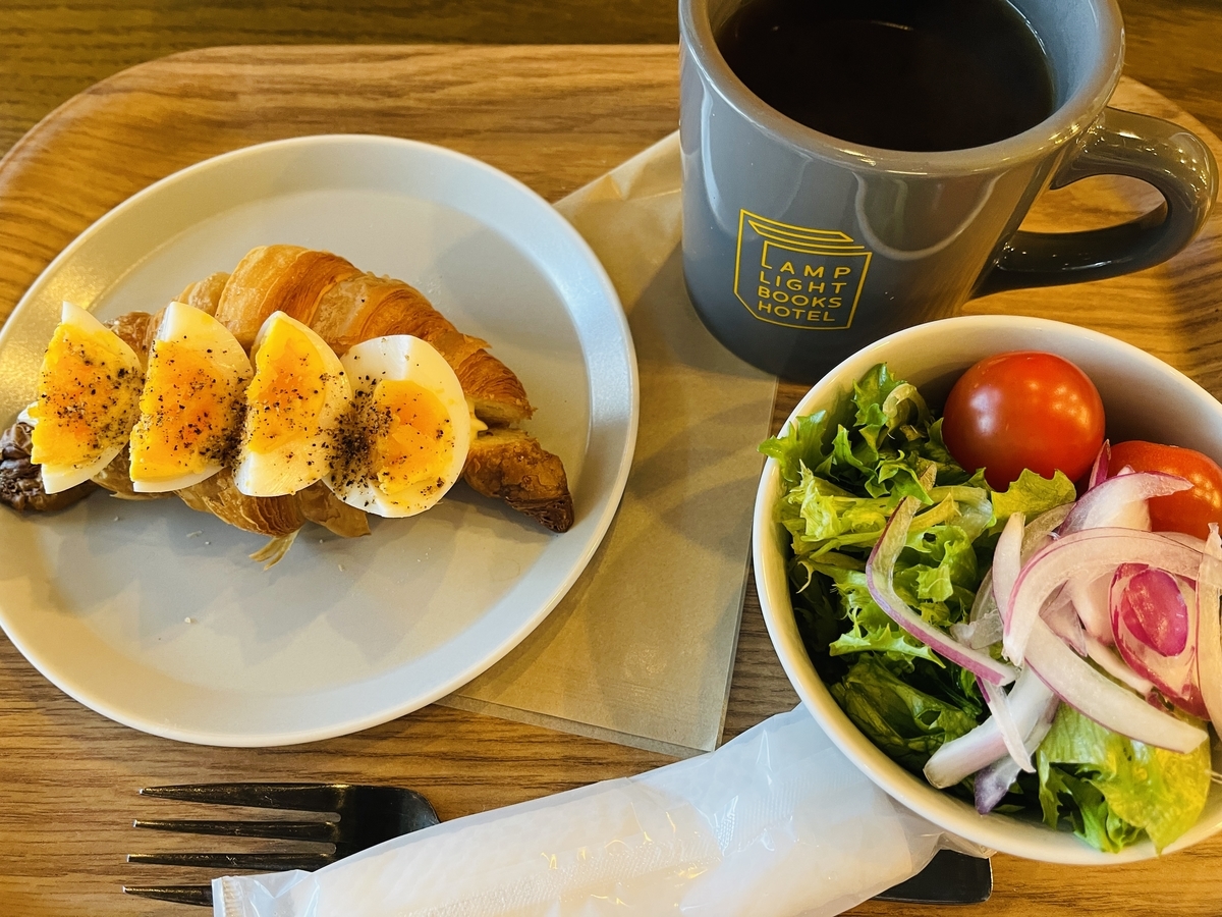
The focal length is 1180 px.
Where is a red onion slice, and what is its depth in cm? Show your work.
Position in the image: (1086, 569)
Endpoints: (1012, 605), (1178, 542)
Size in pixels = √((1178 − 1012)² + (605 − 542)²) = 178 px
Real size ≈ 3.2 cm
Distance = focal length × real size ÷ size in pixels = 1180 × 3.2 ÷ 178 = 21.2 cm
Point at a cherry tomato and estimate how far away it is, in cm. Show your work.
Position in the image: (1024, 417)
Endpoints: (943, 418), (1102, 417)
Size in pixels = √((1102 − 943)² + (418 − 417)²) = 159 px
Real size ≈ 3.2 cm
Distance = focal length × real size ÷ size in pixels = 1180 × 3.2 ÷ 159 = 23.7 cm
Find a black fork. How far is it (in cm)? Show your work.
Position in the image: (326, 799)
Endpoints: (128, 855), (432, 806)
Size in pixels = √((432 − 128)² + (855 − 806)²) = 308 px
Real size ≈ 6.7 cm
Distance = focal length × real size ÷ size in pixels = 1180 × 6.7 ÷ 308 = 25.7 cm
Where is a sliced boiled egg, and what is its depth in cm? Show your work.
Position in the image: (81, 399)
Endpoints: (67, 488), (97, 319)
Size in pixels = √((97 − 67)² + (488 − 319)²) = 172 px
Real size ≈ 4.1 cm
Distance = focal length × real size ÷ size in pixels = 1180 × 4.1 ÷ 172 = 28.1 cm
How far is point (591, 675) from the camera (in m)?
0.273
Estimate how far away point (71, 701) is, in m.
0.277
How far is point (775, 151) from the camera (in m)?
0.225
